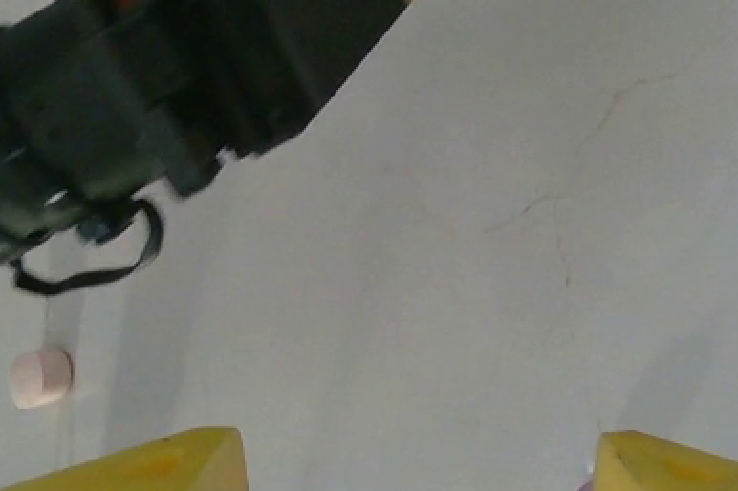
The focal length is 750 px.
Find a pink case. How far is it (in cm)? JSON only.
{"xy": [41, 375], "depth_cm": 54.9}
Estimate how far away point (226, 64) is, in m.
0.178
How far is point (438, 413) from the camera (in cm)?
34.3
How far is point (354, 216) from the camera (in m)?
0.379
